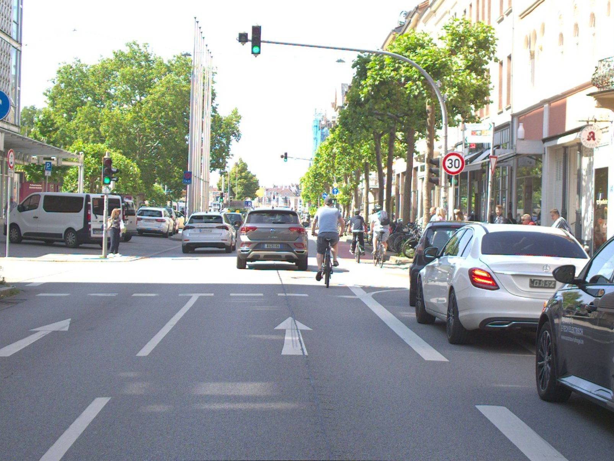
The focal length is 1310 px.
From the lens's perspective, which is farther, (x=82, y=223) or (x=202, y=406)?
(x=82, y=223)

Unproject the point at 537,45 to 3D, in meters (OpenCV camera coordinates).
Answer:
(9.31, -7.41, 53.19)

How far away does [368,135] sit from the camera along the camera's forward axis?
63639mm

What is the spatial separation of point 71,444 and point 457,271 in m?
8.45

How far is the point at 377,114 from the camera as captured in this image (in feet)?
184

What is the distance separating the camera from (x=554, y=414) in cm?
1026

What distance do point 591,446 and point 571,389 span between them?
1603mm

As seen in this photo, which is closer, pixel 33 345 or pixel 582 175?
pixel 33 345

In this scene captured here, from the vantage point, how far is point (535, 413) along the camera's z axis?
10.2 meters

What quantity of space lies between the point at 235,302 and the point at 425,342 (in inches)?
243

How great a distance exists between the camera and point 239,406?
1006 cm

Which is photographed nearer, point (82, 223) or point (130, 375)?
point (130, 375)

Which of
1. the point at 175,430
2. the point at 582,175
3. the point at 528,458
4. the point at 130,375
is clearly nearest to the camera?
the point at 528,458

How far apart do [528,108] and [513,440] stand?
150 ft

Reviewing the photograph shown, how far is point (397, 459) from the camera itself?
8029 millimetres

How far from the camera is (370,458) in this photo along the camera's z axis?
8.08 m

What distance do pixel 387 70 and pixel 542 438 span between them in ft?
111

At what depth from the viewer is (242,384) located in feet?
36.7

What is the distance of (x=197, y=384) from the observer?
11312mm

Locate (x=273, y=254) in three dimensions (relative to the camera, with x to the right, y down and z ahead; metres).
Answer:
(-0.81, 0.56, 31.77)

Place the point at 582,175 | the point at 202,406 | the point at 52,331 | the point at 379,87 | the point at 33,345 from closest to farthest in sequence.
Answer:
the point at 202,406, the point at 33,345, the point at 52,331, the point at 379,87, the point at 582,175

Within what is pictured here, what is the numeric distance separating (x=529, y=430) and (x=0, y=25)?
176 feet

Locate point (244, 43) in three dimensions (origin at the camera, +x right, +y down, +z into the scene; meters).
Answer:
(-1.76, -5.27, 37.21)
